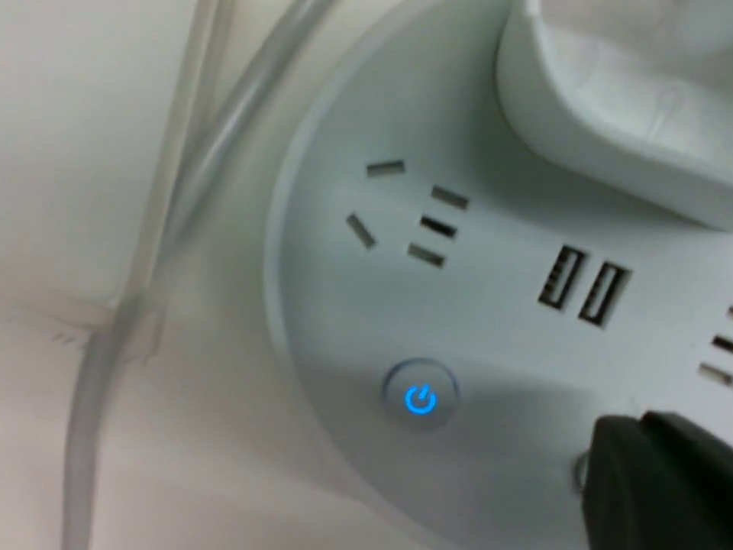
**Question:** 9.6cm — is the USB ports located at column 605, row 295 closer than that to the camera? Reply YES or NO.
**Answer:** NO.

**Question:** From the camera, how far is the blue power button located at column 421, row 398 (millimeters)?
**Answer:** 143mm from the camera.

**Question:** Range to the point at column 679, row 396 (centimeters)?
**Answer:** I'd estimate 13.8cm.

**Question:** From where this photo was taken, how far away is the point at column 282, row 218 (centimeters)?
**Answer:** Roughly 14.5cm.

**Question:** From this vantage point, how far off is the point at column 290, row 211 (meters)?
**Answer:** It's roughly 0.144m from the lens.

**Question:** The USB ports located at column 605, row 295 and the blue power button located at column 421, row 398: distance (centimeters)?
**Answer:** Estimated: 4.3cm.

